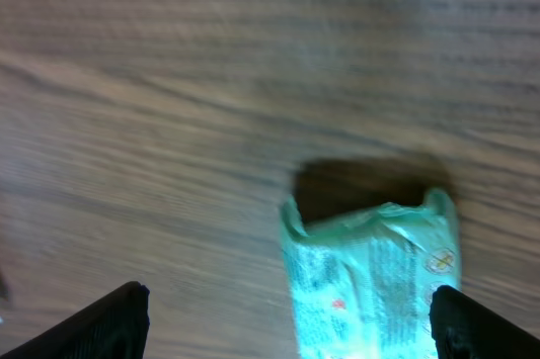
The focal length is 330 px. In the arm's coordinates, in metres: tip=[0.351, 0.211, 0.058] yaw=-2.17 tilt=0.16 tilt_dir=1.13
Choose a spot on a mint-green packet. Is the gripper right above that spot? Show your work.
Mint-green packet: pixel (371, 259)
Going straight down, the gripper lands at: (319, 196)
Error right in the picture ≈ 0.023 m
Error up in the picture ≈ -0.013 m
Picture right, in the arm's axes = (cos(yaw), sin(yaw)) = (cos(-2.17), sin(-2.17)) = (-0.564, -0.826)
Picture up, in the arm's axes = (-sin(yaw), cos(yaw)) = (0.826, -0.564)
Move = error right × picture right + error up × picture up = 0.023 × (-0.564, -0.826) + (-0.013) × (0.826, -0.564) = (-0.024, -0.012) m
Target = tip + move = (0.351, 0.211) + (-0.024, -0.012) = (0.327, 0.199) m
Length of the move = √((-0.024)² + (-0.012)²) = 0.027 m
Lined up (within 0.02 m)? 0.027 ≥ 0.02, so no
